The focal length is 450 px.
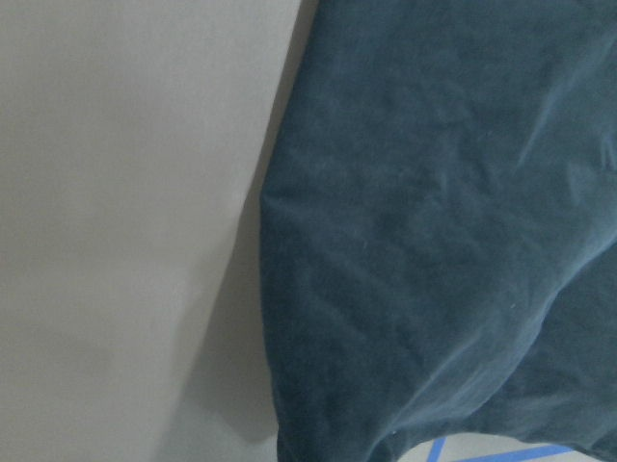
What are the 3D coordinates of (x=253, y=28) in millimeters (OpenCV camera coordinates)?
(-19, -71, 154)

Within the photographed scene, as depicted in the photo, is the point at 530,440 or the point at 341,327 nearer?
the point at 341,327

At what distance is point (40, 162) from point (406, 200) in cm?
13.3

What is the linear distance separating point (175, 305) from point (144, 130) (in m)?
0.065

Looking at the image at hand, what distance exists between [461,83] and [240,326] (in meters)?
0.143

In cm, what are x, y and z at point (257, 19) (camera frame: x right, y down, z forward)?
(-1.8, -7.4, 15.4)

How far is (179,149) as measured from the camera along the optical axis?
15.3cm

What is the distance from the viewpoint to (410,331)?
0.556ft

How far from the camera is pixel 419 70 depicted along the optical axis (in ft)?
0.616

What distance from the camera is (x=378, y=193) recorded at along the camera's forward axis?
0.185 metres

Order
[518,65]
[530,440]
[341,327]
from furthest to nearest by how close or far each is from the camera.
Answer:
[530,440] → [518,65] → [341,327]

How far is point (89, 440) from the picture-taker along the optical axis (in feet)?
0.548

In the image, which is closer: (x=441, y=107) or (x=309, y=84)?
(x=309, y=84)

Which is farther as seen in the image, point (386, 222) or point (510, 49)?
point (510, 49)

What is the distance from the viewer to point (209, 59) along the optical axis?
15.0cm

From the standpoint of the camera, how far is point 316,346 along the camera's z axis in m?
0.162

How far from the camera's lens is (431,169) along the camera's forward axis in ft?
0.646

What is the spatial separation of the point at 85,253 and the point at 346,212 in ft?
0.312

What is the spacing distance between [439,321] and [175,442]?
4.65 inches

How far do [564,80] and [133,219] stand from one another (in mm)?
214

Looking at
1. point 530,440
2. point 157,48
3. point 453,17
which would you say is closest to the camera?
point 157,48

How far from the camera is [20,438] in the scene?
0.155m

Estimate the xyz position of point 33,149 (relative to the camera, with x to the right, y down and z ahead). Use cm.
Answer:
(-8.2, -2.5, 13.3)
